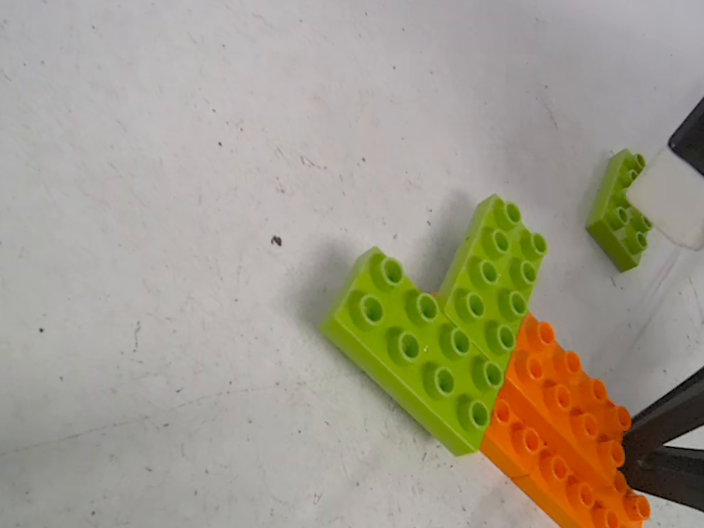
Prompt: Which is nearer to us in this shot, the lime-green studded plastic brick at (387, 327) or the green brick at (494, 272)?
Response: the lime-green studded plastic brick

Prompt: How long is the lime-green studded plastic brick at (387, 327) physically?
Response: around 0.061 m

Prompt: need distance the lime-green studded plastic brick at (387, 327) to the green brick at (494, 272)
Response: around 0.054 m

